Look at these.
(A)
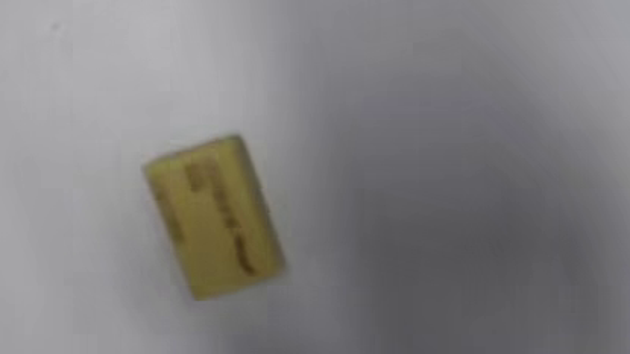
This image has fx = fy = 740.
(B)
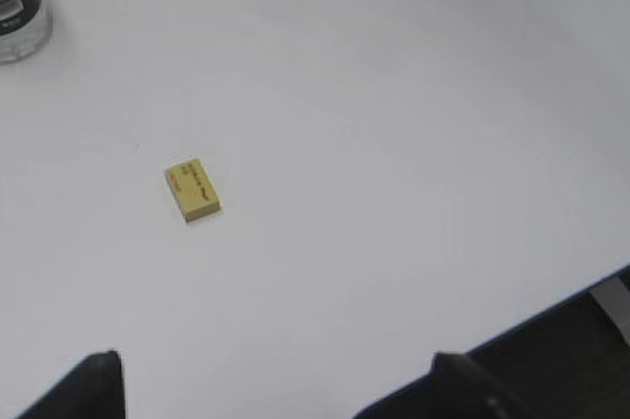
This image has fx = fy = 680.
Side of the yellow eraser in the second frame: left.
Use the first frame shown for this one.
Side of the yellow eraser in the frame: left.
